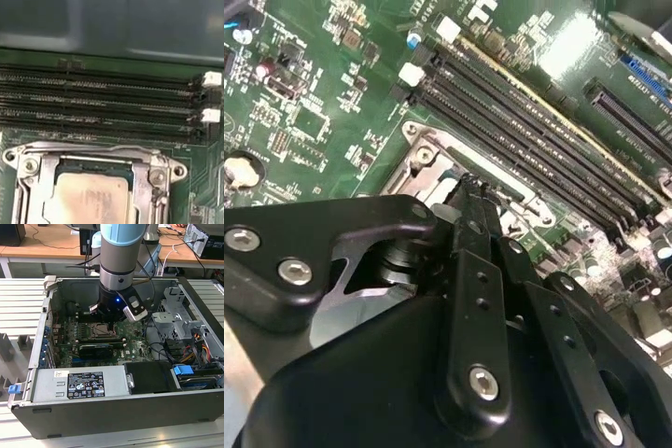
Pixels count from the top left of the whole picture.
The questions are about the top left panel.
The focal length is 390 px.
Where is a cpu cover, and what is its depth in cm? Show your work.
Position in the image: (24, 207)
Edges: (12, 210), (168, 220)
Span in pixels = √((168 − 12)² + (220 − 210)²) = 156 px
Actual span ≈ 8.3 cm
Distance from the camera = focal length × actual span ÷ span in pixels = 390 × 8.3 ÷ 156 = 20.8 cm
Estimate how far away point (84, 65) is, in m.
0.224
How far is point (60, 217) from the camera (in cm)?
20.5
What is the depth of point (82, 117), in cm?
21.9
